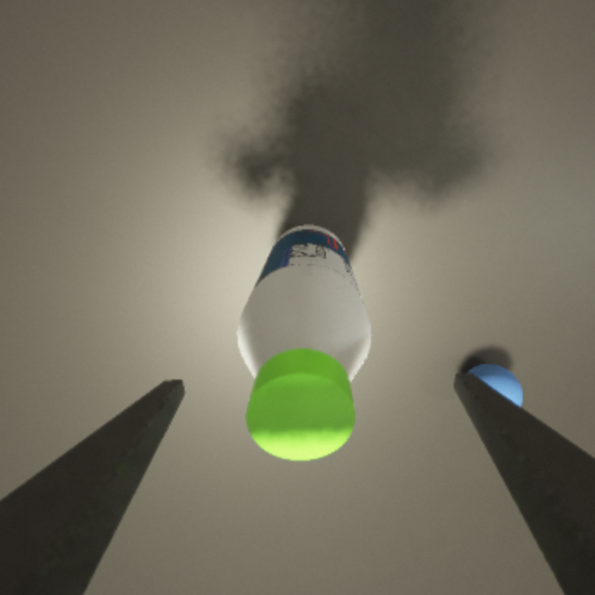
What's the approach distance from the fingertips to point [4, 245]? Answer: 12.8 cm
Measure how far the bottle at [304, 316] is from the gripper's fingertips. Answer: 2.4 cm
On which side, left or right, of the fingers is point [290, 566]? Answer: Left
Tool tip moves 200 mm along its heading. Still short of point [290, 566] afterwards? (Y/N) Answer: N
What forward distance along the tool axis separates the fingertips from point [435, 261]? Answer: 13.1 cm
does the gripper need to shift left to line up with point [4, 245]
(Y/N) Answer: Y
